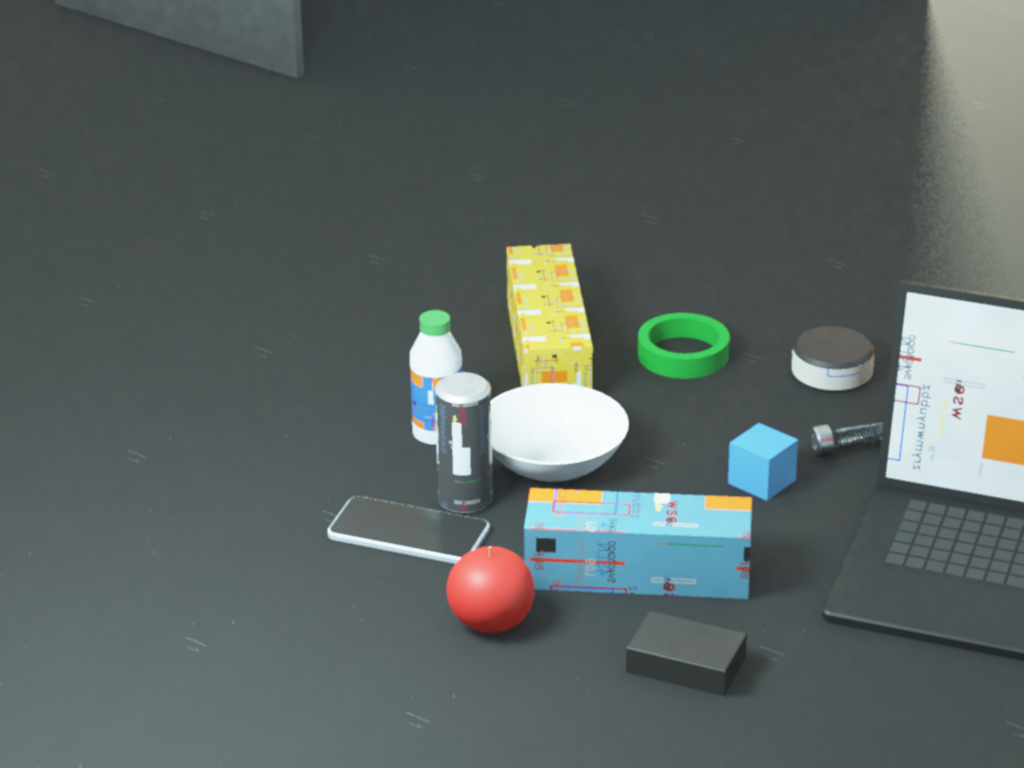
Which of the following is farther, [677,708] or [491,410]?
[491,410]

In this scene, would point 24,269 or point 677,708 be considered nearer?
point 677,708

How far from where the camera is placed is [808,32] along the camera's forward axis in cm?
360.6

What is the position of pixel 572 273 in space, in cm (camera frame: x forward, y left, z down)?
(289.8, -6.5, -11.9)

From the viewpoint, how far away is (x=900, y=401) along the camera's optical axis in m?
2.62

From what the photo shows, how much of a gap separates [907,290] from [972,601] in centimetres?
30.9

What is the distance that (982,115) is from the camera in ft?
11.10

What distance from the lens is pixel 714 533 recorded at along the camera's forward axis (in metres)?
2.48

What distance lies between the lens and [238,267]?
3065 mm

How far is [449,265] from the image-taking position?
3.06m

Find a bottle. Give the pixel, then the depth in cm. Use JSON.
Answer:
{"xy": [430, 370], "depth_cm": 269.7}

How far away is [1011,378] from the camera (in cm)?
257.1

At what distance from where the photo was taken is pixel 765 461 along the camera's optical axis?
8.619 feet

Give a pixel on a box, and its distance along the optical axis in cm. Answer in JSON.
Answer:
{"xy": [548, 316], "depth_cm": 281.9}

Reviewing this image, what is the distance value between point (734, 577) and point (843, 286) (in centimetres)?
61.4

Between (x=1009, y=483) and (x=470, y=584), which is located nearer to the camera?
(x=470, y=584)

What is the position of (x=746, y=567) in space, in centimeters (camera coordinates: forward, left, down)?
(248.8, -21.6, 16.9)

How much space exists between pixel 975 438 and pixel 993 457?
0.083 ft

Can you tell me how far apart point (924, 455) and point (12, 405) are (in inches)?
37.12
